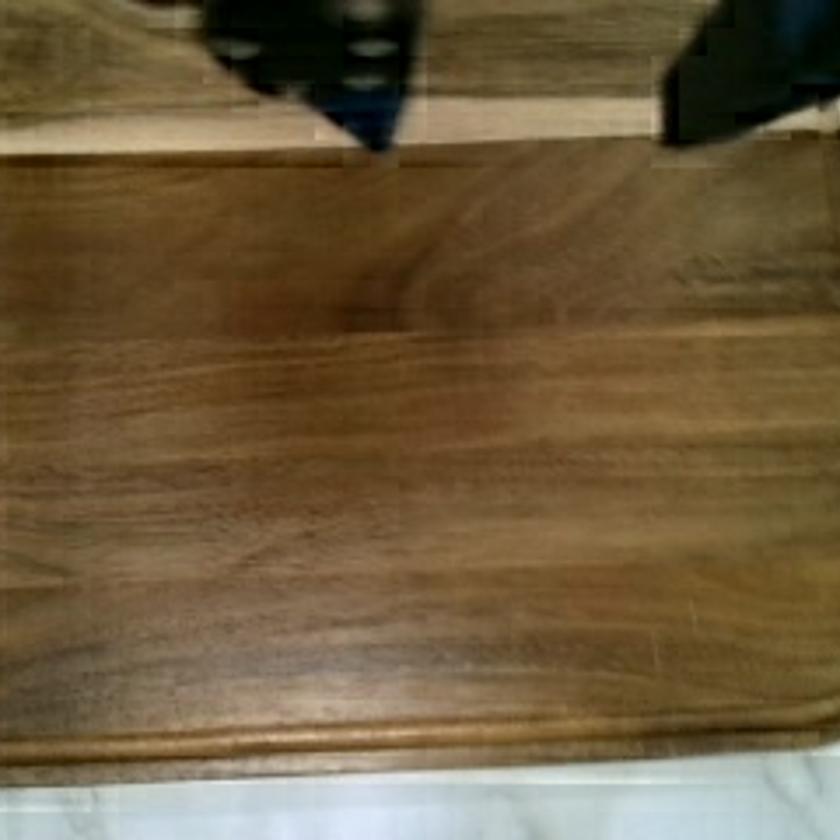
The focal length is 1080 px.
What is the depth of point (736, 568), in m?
0.376
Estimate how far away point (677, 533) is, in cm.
37.8
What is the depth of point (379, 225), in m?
0.399
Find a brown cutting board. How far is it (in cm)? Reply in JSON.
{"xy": [428, 435], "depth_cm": 38.3}
